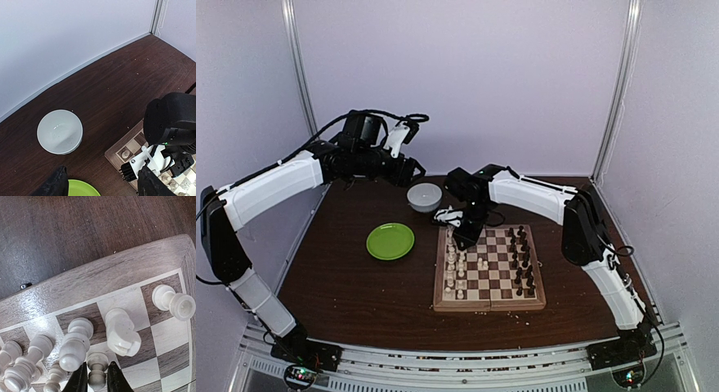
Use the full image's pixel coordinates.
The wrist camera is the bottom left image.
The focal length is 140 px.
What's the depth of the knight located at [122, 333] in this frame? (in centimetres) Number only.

6.0

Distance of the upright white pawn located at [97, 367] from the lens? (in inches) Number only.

3.4

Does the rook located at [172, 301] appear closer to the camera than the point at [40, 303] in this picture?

Yes.

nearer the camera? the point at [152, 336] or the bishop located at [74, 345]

bishop located at [74, 345]

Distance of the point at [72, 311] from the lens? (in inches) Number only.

3.6

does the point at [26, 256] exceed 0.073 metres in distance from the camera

Yes.

